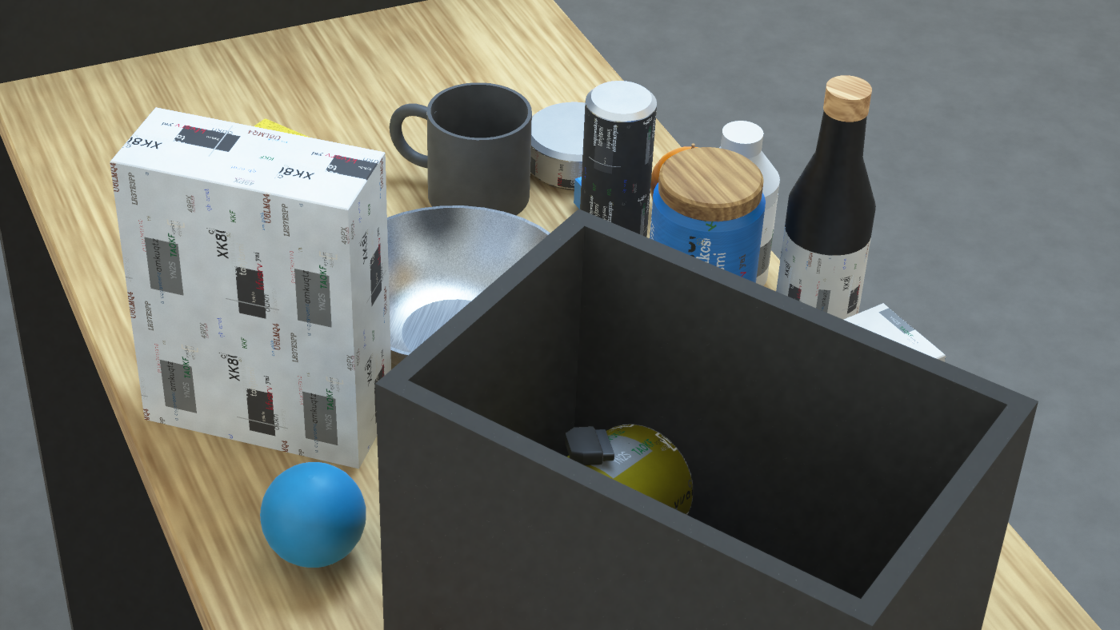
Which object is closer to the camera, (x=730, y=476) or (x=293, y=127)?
(x=730, y=476)

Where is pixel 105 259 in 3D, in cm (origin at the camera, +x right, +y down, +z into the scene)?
(-34.7, -4.2, 149.5)

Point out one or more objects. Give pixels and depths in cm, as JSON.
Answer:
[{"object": "ball", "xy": [313, 515], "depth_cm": 121.0}, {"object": "can", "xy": [618, 153], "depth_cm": 145.0}]

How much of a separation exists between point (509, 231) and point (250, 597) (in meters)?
0.372

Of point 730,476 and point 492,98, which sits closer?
point 730,476

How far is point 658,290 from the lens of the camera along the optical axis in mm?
1172

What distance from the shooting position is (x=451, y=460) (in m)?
1.057

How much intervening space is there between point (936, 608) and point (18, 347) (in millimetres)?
1954

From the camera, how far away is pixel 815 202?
132.3 centimetres

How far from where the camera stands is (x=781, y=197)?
10.132 feet

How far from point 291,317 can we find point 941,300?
5.904 feet

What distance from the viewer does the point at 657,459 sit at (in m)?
1.171

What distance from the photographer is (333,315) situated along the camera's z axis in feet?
4.085

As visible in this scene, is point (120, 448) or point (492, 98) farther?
point (120, 448)

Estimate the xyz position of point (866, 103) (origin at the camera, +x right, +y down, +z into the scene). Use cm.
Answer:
(20.1, -13.9, 128.5)

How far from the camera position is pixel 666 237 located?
4.430 feet

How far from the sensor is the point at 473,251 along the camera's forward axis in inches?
58.13

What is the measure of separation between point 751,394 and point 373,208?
267 mm
